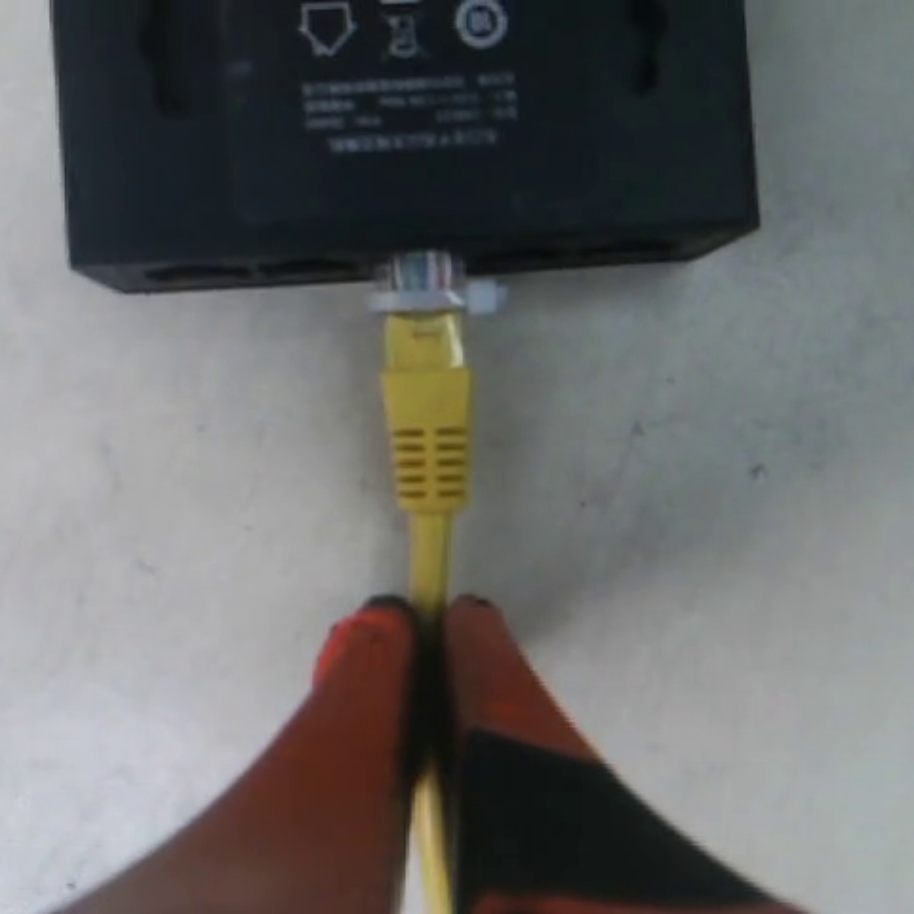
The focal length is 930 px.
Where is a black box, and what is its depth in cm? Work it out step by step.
Position in the image: (256, 141)
Edge pixels: (63, 145), (753, 145)
Span in pixels = 753 - 63 = 690 px
Actual span: about 7.6 cm
Depth = focal length * actual span / span in pixels = 930 * 7.6 / 690 = 10.2 cm
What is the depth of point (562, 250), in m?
0.113
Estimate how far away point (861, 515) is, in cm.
13.7
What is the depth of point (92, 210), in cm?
10.3
